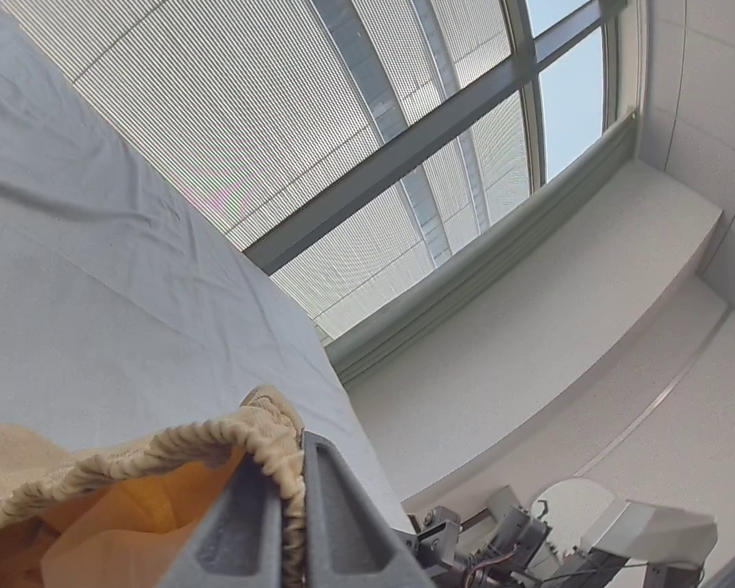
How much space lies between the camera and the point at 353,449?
1.06m

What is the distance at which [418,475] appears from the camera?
6.203ft

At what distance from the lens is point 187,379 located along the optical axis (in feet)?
1.60

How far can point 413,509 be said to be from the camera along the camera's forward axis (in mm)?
2236

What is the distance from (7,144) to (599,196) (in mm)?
3030

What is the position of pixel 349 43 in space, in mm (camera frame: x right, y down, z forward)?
(-28, -907, 1113)

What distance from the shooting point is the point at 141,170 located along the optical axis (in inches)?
30.56

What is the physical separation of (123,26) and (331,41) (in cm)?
71.1

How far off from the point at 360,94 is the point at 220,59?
572 millimetres

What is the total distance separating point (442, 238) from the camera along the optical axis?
1995mm

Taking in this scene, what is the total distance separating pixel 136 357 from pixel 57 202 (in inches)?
10.56

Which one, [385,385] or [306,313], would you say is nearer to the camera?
[306,313]

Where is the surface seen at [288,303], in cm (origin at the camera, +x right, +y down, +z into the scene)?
(-33.1, 4.4, 148.5)

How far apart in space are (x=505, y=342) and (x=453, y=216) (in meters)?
0.81

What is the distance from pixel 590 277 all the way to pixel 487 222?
2.493 feet

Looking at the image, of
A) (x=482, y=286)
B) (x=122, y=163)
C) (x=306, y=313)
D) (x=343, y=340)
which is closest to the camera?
(x=122, y=163)

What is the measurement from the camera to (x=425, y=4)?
1.15 m

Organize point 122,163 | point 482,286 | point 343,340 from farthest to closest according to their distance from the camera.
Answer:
1. point 482,286
2. point 343,340
3. point 122,163

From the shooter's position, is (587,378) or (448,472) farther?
(587,378)

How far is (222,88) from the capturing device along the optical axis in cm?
98.2

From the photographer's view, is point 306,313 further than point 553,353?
No

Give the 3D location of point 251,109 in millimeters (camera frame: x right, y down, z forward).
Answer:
(-385, -647, 1087)

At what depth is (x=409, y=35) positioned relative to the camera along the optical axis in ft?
3.97
